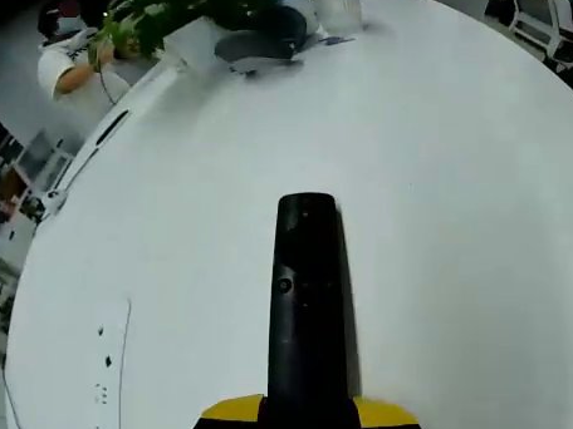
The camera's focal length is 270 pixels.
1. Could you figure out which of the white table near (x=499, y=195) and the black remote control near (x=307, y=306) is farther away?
white table
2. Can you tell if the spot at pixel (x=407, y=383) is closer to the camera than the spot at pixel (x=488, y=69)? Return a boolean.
True
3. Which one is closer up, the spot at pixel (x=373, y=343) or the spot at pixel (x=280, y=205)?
spot at pixel (x=373, y=343)
